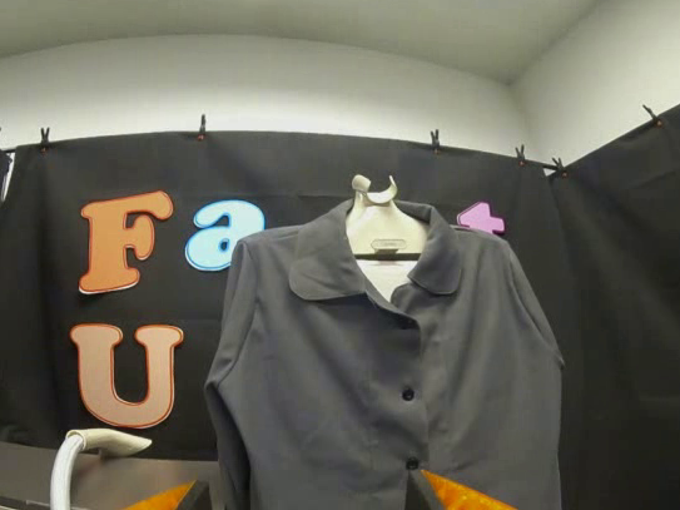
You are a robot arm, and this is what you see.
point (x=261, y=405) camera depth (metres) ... 0.430
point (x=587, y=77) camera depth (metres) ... 2.044
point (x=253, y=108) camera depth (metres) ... 2.119
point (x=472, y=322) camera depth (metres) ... 0.533
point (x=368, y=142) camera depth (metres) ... 1.474
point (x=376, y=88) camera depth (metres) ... 2.437
